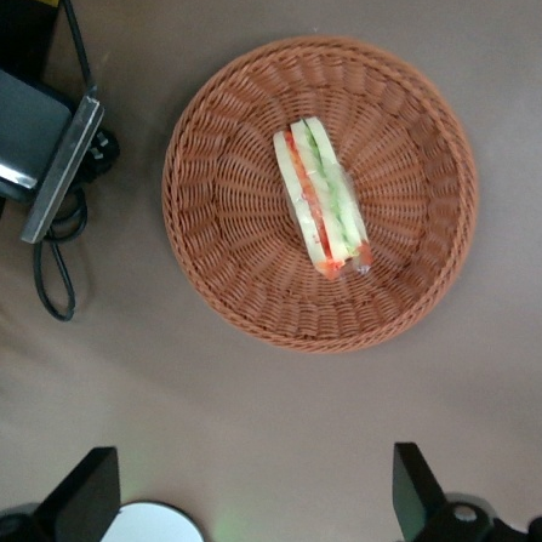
What's the range from the camera to the sandwich, in millimetres?
=> 393 millimeters
need width of the basket
Report lengths in millimetres.
=> 291 millimeters
Camera distance of the basket, in millimetres?
=> 499 millimeters
